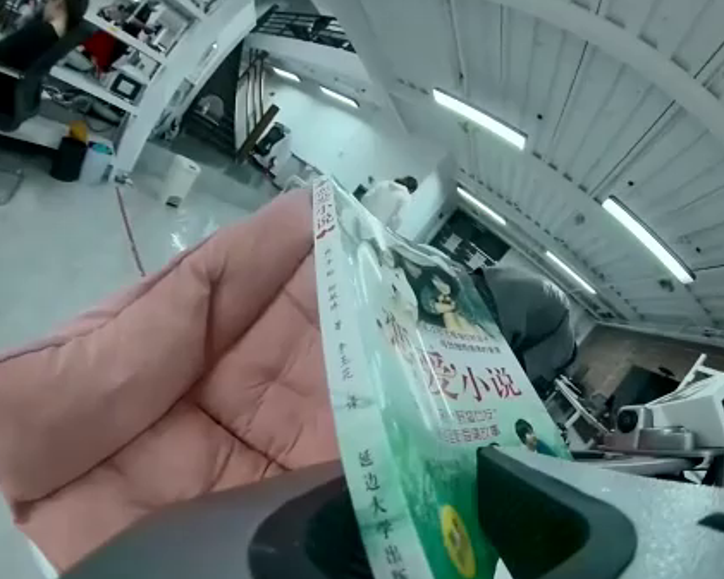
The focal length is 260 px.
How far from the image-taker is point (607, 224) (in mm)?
2315

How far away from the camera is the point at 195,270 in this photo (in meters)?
0.397

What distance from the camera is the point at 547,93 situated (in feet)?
5.172

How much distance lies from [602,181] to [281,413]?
10.632ft

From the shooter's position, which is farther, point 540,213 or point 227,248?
point 540,213

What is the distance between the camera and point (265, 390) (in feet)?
1.548

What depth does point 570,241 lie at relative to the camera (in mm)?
3467

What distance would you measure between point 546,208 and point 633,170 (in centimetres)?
186.4

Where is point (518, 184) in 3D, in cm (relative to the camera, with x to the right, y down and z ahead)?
(219.6, -163.1, 327.1)

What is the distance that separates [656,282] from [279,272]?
4539 millimetres

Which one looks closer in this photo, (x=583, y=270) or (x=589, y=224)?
(x=589, y=224)

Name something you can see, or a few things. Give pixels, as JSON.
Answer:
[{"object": "cushion", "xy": [164, 368]}, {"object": "book", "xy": [403, 401]}]

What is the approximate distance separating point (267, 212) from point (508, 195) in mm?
4375

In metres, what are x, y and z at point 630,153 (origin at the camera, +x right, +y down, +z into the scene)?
(2.114, -1.271, 1.338)

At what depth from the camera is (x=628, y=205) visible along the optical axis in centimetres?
178.7

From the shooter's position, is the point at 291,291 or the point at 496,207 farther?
the point at 496,207

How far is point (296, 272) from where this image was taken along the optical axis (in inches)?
20.07

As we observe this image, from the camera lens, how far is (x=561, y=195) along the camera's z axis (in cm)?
266.8
